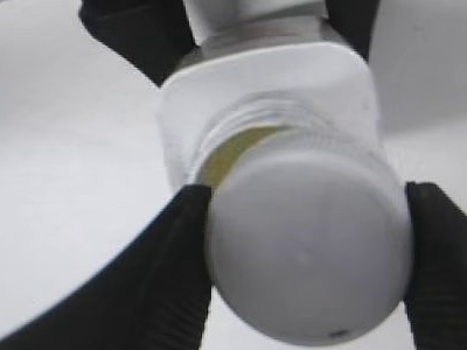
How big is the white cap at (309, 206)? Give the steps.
True size ≈ 4.1 cm
Edge pixels: (309, 130), (309, 344)
Size in pixels = 344 - 130 = 214 px
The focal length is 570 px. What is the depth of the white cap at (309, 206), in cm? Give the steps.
Distance = focal length × true size / size in pixels = 570 × 4.1 / 214 = 10.9 cm
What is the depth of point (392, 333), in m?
0.266
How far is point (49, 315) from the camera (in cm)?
7.5
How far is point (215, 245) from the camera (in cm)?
10.8
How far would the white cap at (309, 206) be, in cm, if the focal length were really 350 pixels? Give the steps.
Distance = focal length × true size / size in pixels = 350 × 4.1 / 214 = 6.7 cm
